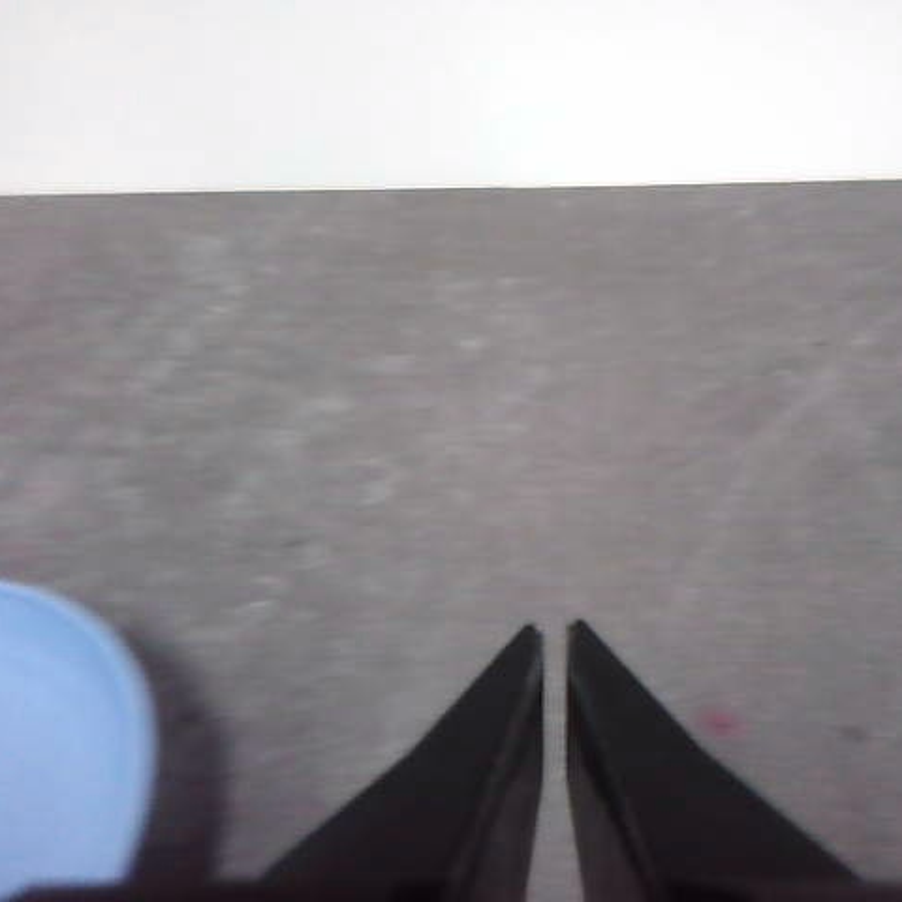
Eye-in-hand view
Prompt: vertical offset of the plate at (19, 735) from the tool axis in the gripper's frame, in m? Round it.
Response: Down by 0.09 meters

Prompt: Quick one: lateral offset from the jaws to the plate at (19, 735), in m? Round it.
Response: Left by 0.15 meters

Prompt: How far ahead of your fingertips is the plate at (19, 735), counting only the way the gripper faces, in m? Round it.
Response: 0.09 meters

